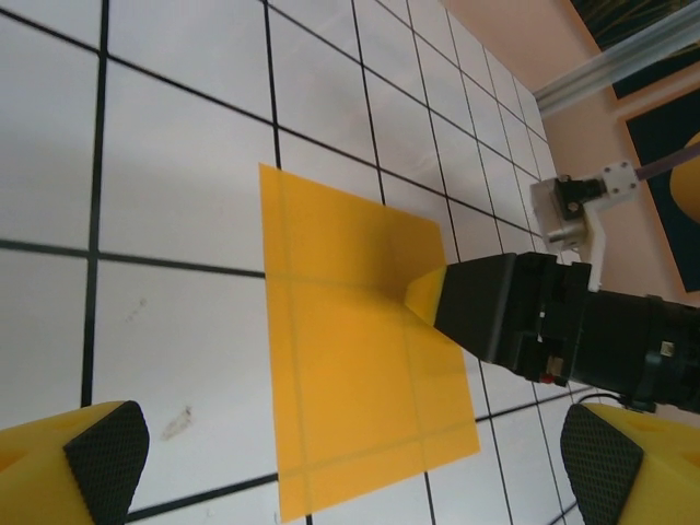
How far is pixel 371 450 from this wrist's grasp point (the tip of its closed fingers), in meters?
0.176

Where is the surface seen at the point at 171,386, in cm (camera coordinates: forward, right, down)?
(18.2, -7.5, 5.1)

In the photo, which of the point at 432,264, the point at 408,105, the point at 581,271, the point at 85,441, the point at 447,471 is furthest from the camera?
the point at 408,105

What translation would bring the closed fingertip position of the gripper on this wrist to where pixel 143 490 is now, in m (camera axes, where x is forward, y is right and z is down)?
(0.070, -0.079, 0.052)

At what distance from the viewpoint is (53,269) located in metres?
0.163

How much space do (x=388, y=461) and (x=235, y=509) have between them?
0.344ft

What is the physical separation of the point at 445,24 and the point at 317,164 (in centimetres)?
37.8

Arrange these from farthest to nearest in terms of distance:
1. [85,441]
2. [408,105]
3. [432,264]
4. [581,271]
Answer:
[408,105] > [432,264] > [581,271] > [85,441]

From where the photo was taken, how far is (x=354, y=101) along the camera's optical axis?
1.131 feet

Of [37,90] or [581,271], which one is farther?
[581,271]

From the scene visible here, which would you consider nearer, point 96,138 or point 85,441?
point 85,441

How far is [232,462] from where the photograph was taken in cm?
19.1

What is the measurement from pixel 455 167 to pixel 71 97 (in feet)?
1.138

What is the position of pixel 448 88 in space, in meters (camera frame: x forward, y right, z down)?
(0.492, 0.116, -0.202)

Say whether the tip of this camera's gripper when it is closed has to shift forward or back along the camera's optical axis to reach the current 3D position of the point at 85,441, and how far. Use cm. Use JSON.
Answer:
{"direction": "back", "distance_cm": 1.9}

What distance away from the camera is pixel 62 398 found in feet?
0.503

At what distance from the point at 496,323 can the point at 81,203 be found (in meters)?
0.200

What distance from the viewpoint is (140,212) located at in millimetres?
193

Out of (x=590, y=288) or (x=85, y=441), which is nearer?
(x=85, y=441)

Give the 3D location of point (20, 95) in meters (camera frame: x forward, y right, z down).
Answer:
(0.172, -0.131, -0.068)

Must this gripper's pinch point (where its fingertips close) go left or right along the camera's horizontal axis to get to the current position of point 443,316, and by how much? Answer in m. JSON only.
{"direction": "right", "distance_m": 0.052}

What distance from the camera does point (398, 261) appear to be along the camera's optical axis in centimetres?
32.5

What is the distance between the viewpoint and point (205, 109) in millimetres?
235

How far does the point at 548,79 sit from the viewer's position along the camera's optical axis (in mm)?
785

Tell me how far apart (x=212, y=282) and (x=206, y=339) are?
0.028 m

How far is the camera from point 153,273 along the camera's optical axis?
19.0 cm

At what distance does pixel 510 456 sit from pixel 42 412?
340 mm
